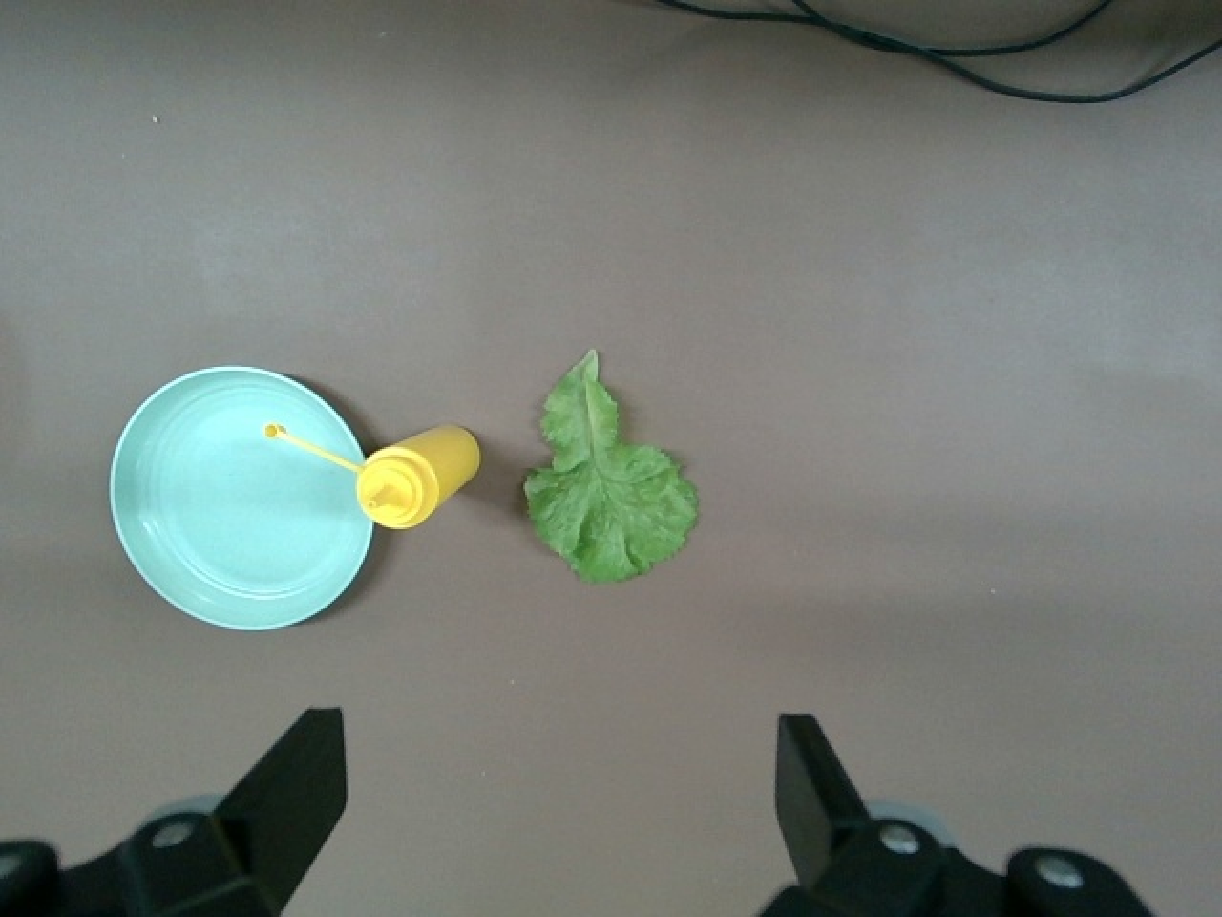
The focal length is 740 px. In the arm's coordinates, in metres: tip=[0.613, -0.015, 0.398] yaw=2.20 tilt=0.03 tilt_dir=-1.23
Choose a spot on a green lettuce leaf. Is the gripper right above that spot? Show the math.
Green lettuce leaf: pixel (608, 493)
Where the gripper would land: (611, 486)
Gap right in the image ≈ -0.003 m
Gap up in the image ≈ -0.005 m
Image right, in the arm's axes = (cos(yaw), sin(yaw)) = (cos(2.20), sin(2.20)) = (-0.589, 0.808)
Image up, in the arm's axes = (-sin(yaw), cos(yaw)) = (-0.808, -0.589)
Move = gap right * image right + gap up * image up = -0.003 * (-0.589, 0.808) + (-0.005) * (-0.808, -0.589) = (0.006, 0.001) m
New position = tip + move = (0.613, -0.015) + (0.006, 0.001) = (0.619, -0.014) m
Distance to move = sqrt(0.006^2 + 0.001^2) = 0.006 m
Lined up (within 0.02 m)? 0.006 < 0.02, so yes
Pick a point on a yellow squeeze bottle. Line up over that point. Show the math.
Yellow squeeze bottle: pixel (422, 476)
Where the gripper would land: (611, 486)
Gap right in the image ≈ -0.103 m
Gap up in the image ≈ 0.025 m
Image right, in the arm's axes = (cos(yaw), sin(yaw)) = (cos(2.20), sin(2.20)) = (-0.589, 0.808)
Image up, in the arm's axes = (-sin(yaw), cos(yaw)) = (-0.808, -0.589)
Move = gap right * image right + gap up * image up = -0.103 * (-0.589, 0.808) + 0.025 * (-0.808, -0.589) = (0.040, -0.098) m
New position = tip + move = (0.613, -0.015) + (0.040, -0.098) = (0.653, -0.113) m
Distance to move = sqrt(0.040^2 + (-0.098)^2) = 0.106 m
Lined up to begin with (within 0.02 m)? 0.106 >= 0.02, so no
